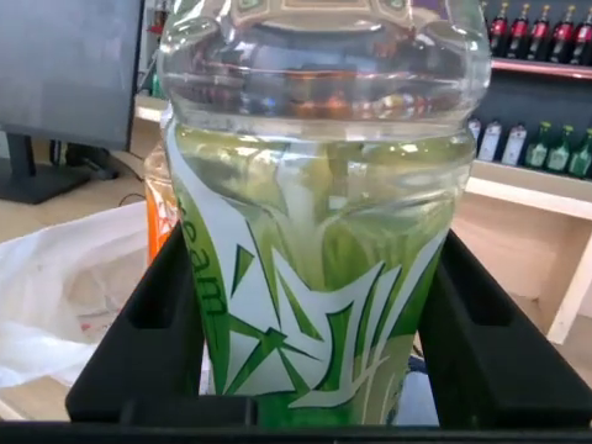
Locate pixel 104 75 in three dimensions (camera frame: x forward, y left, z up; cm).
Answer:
(66.4, 32.3, 24.6)

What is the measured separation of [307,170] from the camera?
6.8 cm

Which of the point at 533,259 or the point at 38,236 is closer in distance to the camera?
the point at 38,236

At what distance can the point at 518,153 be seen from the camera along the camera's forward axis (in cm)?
176.6

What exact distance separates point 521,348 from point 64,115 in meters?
0.779

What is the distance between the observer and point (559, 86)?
176.3 cm

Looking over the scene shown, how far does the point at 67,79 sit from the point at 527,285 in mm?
801

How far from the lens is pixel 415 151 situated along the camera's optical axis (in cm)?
7.2

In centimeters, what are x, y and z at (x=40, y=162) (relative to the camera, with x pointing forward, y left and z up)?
(84.3, 55.2, 12.9)

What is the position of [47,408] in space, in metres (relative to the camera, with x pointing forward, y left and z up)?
(0.312, 0.199, -0.150)

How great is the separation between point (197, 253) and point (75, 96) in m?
0.727

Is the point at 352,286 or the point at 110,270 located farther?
the point at 110,270

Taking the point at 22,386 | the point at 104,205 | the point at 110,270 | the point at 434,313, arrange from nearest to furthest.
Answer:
the point at 434,313, the point at 22,386, the point at 110,270, the point at 104,205

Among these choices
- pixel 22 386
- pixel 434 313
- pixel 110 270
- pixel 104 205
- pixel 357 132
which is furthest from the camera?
pixel 104 205

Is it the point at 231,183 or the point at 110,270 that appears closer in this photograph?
the point at 231,183

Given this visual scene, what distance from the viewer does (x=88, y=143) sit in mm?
682

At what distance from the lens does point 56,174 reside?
2.592ft

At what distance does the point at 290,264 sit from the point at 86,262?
0.464 meters

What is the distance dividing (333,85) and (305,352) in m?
0.052

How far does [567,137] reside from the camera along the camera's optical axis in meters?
1.692

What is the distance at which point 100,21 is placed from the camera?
2.151ft

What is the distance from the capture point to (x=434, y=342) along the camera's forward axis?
0.303ft

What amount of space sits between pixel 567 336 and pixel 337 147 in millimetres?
577
